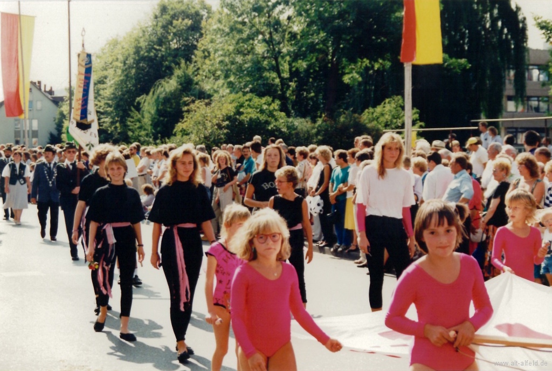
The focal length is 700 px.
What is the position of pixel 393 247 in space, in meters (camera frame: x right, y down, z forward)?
(1.14, 0.60, 6.77)

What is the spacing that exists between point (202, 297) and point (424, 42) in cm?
650

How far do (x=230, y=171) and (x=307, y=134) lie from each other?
1306cm

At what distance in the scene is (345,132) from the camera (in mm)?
27625

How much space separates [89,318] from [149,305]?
0.97 meters

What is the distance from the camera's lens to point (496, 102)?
33.7 m

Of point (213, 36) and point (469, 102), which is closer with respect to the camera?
point (469, 102)

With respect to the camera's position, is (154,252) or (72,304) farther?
(72,304)

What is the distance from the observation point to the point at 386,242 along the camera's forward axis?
266 inches

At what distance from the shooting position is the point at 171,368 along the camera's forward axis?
6094 millimetres

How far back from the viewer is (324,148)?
12188 mm

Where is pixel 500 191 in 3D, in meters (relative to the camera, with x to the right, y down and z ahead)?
(2.89, 0.08, 8.98)

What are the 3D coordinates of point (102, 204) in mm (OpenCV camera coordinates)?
(-1832, 202, 7367)

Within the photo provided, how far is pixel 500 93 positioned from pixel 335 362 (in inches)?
1172

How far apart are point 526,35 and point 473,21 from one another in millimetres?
2513

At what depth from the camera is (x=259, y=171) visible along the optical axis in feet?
27.9

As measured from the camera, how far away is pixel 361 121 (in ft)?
92.4

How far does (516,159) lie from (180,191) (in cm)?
425

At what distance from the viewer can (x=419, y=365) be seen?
3.23m

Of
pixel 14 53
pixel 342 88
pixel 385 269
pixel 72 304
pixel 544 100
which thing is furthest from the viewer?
pixel 544 100

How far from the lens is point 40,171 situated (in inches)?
619

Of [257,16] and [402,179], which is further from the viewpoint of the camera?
[257,16]

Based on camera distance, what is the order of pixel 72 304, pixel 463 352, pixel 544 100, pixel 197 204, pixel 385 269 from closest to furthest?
pixel 463 352
pixel 197 204
pixel 72 304
pixel 385 269
pixel 544 100
